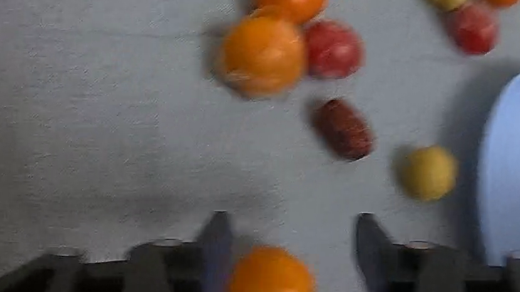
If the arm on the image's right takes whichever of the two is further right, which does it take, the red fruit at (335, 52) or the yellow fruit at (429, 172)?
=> The yellow fruit
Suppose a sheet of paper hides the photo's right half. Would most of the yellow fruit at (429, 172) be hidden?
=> Yes
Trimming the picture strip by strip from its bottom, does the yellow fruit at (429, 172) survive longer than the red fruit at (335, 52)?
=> No
